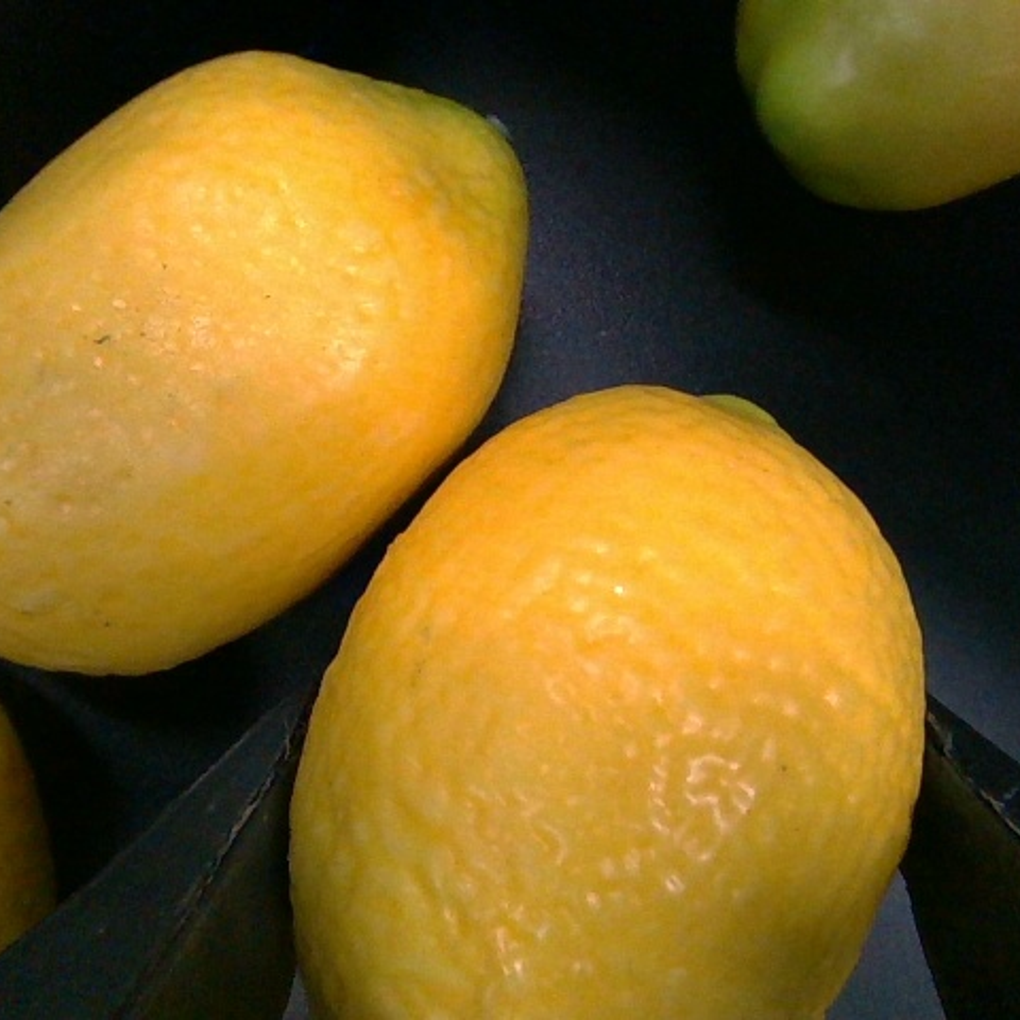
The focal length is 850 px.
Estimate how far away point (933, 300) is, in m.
0.140
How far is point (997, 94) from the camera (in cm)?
10.1
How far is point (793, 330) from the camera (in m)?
0.136
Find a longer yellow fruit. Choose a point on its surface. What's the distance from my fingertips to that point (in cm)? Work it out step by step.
Where the fingertips would meet: pixel (600, 710), depth ~ 10.0 cm
Longer yellow fruit: pixel (158, 398), depth ~ 7.6 cm
Ahead = object depth - fingertip depth = 7.6 - 10.0 = -2.4 cm
Right of the fingertips ~ -4.2 cm
Down from the fingertips ~ -3.3 cm
Distance = sqrt(ahead**2 + right**2 + down**2) = sqrt((-2.4)**2 + (-4.2)**2 + (-3.3)**2) = 5.9 cm
